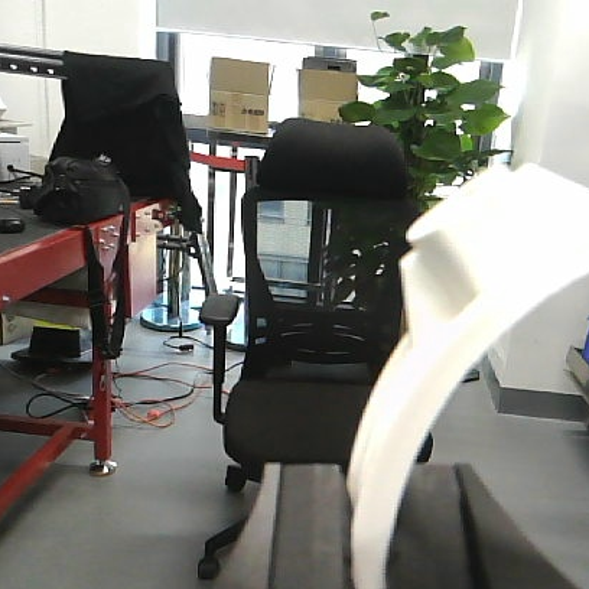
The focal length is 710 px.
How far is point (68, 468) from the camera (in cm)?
214.5
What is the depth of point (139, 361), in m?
2.923
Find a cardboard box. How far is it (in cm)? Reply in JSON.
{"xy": [240, 83], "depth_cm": 293.9}
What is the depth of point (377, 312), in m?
1.960
